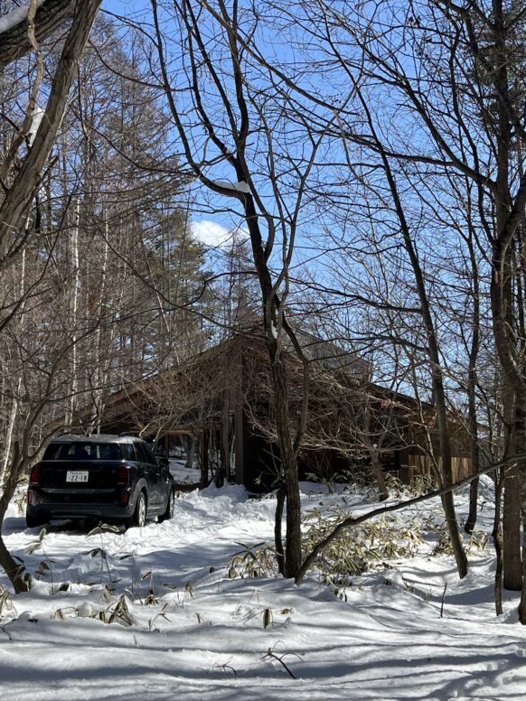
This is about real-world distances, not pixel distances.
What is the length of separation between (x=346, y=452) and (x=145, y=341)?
4.93 m

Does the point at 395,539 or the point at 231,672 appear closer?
the point at 231,672

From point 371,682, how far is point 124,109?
16.4 ft

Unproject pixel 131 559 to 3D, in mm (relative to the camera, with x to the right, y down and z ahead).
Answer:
(-1662, 2645, 9588)

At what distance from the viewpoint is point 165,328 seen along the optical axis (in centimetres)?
870

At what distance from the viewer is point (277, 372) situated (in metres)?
5.83

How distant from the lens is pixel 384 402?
1104 cm

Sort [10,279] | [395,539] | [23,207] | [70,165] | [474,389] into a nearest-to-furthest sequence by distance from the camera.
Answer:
[23,207] → [70,165] → [474,389] → [395,539] → [10,279]

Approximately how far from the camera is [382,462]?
21685 millimetres

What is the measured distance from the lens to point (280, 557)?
665 centimetres

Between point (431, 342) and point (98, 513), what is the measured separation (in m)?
6.34

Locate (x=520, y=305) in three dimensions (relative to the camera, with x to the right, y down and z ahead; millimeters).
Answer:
(3168, -550, 9395)

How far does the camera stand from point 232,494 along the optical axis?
19949 mm

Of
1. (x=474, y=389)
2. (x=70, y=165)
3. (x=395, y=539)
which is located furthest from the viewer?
(x=395, y=539)

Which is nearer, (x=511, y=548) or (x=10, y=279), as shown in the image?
(x=511, y=548)

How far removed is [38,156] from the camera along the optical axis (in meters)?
3.25

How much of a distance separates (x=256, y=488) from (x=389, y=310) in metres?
14.1

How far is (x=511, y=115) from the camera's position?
672 centimetres

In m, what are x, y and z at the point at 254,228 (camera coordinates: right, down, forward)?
(-0.07, -0.96, 6.02)

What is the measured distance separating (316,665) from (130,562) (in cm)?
586

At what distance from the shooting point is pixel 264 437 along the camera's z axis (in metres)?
18.8

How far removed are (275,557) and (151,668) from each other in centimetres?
386

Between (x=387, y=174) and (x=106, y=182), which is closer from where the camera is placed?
(x=106, y=182)
